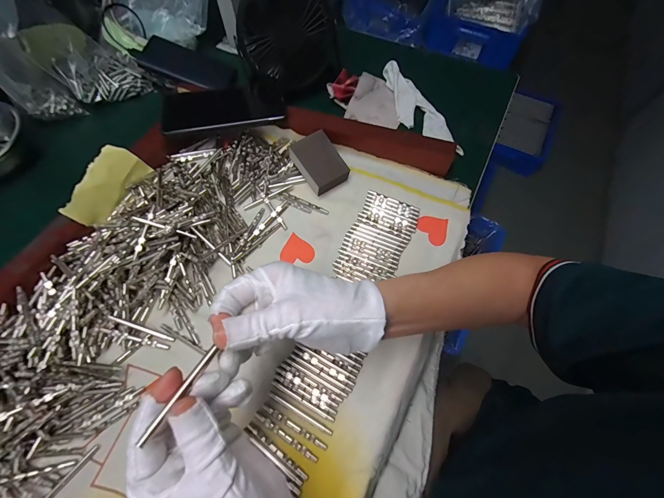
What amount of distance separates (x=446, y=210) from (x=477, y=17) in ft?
3.400

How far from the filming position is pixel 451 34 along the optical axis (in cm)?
100.8

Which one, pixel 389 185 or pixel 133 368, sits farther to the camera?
pixel 389 185

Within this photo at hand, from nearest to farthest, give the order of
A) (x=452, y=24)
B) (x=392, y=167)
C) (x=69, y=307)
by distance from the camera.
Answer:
(x=69, y=307)
(x=392, y=167)
(x=452, y=24)

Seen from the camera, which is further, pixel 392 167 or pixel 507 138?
pixel 507 138

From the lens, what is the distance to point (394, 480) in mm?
321

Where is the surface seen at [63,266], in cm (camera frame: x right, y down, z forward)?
(-28.4, 1.9, 31.6)

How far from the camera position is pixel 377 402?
28.3cm

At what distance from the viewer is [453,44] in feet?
3.369

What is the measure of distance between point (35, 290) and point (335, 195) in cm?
34.2

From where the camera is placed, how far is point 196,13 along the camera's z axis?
0.464 meters

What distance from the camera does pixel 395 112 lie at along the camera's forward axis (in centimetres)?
44.3

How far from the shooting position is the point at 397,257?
0.345m

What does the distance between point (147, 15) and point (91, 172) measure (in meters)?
0.319

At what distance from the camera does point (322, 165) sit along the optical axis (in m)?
0.371

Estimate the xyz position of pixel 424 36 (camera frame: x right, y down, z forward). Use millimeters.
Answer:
(321, -733, 1035)

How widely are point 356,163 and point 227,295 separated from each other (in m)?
0.266

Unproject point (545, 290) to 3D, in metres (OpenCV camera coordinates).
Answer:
(0.184, 0.036, 0.259)

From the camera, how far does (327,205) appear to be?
0.380 meters

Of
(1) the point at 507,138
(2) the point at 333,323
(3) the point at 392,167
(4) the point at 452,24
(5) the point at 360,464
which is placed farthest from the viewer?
(1) the point at 507,138

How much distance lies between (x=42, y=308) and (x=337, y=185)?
1.128 ft
